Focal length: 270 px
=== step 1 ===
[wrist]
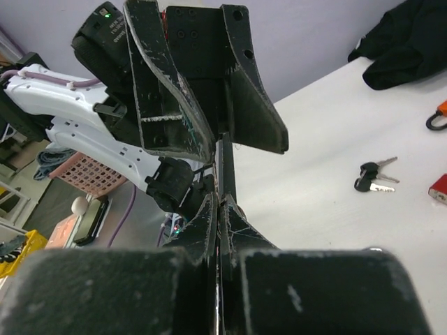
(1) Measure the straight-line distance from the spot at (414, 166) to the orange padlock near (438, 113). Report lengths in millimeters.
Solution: 96 millimeters
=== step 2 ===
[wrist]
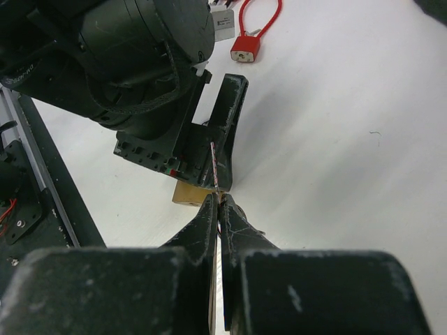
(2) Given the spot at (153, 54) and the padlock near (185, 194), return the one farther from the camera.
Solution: the padlock near (185, 194)
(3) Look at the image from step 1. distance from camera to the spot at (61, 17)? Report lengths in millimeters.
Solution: 596 millimeters
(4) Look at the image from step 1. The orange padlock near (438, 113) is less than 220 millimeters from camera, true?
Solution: no
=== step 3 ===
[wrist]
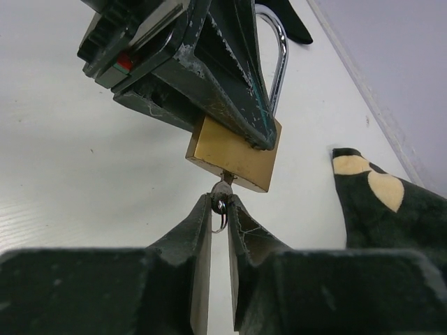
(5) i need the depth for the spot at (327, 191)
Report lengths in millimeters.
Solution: 400 millimeters
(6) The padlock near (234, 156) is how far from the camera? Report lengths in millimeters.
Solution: 142 millimeters
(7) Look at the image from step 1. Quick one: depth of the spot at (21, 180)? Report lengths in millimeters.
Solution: 4598 millimeters
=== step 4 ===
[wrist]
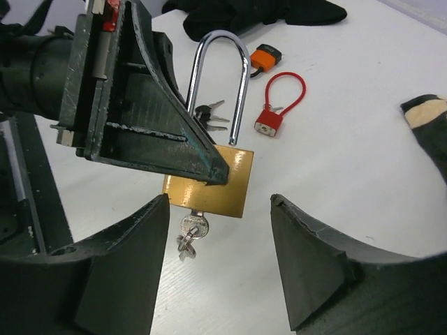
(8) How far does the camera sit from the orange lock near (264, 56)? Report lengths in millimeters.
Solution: 465 millimeters
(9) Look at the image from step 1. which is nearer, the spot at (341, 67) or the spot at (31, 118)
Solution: the spot at (31, 118)
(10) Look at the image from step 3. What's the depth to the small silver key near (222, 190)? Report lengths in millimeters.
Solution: 139 millimeters
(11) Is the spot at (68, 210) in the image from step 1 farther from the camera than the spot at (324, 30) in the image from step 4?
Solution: yes
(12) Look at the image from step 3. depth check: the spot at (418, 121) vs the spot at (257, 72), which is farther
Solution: the spot at (418, 121)
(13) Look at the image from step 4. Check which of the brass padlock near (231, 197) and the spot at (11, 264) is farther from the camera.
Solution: the brass padlock near (231, 197)
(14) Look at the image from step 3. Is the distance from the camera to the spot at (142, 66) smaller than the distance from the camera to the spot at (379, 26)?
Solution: yes
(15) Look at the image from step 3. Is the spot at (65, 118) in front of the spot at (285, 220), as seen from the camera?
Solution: yes
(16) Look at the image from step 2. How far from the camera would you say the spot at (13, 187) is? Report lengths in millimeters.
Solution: 410 millimeters
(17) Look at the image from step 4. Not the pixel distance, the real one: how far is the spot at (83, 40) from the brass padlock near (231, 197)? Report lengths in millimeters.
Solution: 127 millimeters
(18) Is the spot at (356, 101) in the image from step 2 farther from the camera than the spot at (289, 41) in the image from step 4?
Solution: no
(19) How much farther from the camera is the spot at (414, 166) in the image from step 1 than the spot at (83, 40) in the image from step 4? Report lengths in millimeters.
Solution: 234 millimeters
